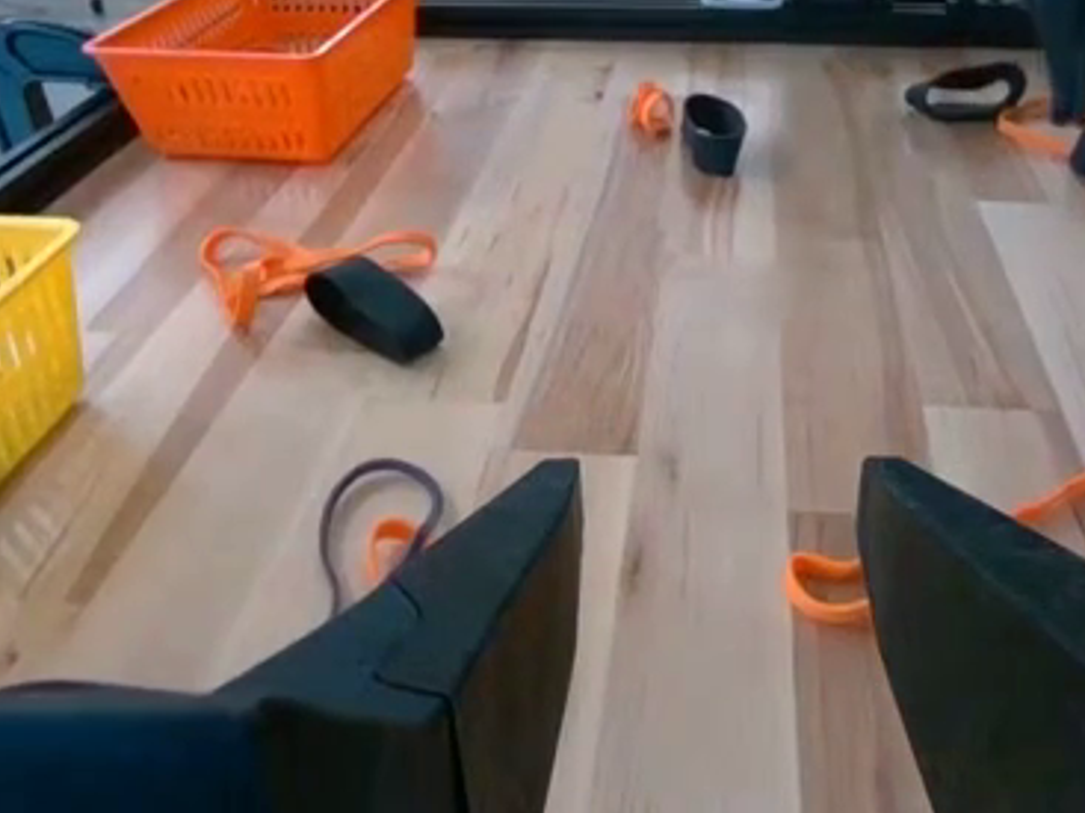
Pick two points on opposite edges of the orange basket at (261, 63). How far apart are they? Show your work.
True size: about 15.6 cm
Opposite edges: (99, 62), (412, 62)
Size in pixels = 412 - 99 = 313 px
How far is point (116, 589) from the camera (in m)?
0.245
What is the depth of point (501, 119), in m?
0.495
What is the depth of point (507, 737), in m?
0.070
